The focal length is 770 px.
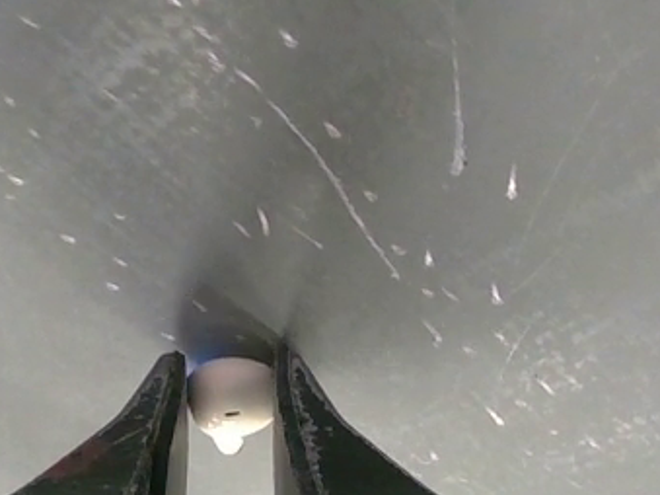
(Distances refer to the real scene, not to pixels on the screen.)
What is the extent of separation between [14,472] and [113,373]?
60 mm

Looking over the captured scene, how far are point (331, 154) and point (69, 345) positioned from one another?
0.247 ft

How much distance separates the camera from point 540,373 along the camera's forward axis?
0.143 metres

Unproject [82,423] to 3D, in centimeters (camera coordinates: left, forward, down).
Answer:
(5.8, 17.4, 4.1)

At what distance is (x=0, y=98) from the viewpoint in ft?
0.384

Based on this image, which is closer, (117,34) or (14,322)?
(117,34)

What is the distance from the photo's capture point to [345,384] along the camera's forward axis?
152 millimetres

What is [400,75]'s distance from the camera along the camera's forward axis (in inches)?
4.24

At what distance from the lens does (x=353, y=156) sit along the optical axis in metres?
0.117

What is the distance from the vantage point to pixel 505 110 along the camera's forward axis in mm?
109

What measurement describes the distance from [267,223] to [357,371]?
0.038 metres

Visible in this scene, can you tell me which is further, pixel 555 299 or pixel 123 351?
pixel 123 351

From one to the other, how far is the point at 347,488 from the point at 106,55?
0.070 m

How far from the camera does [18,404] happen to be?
0.172 m

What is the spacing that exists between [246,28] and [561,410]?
0.093m

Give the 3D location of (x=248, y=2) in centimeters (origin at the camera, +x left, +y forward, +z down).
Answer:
(1.1, 10.3, -3.3)

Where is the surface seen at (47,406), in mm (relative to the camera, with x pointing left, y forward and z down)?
(65, 171, 37)

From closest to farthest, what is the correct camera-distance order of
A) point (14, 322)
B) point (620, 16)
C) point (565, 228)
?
point (620, 16)
point (565, 228)
point (14, 322)

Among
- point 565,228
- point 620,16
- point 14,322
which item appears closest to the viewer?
point 620,16

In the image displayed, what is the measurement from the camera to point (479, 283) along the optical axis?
131 millimetres

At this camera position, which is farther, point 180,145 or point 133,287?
point 133,287

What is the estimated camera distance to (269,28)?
4.14 inches
